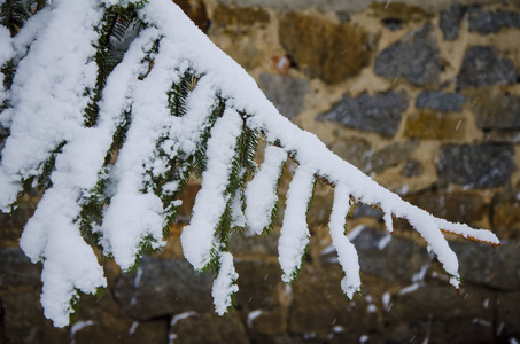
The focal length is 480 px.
**Question:** How much length does the brown stone at (325, 46) have?
**Answer:** 0.29 m

**Question:** I'm wondering how far the stone block at (163, 289) is from the brown stone at (325, 46).
**Answer:** 0.93 m

**Question:** I'd like the real length of the stone block at (163, 289), please.
**Answer:** 0.32 m

**Question:** How far into the scene is the brown stone at (325, 46), counting from the camera?
**Answer:** 1.46 m

**Question:** Give the depth of the stone block at (163, 289) relative to the camera.
**Answer:** 1.56 m

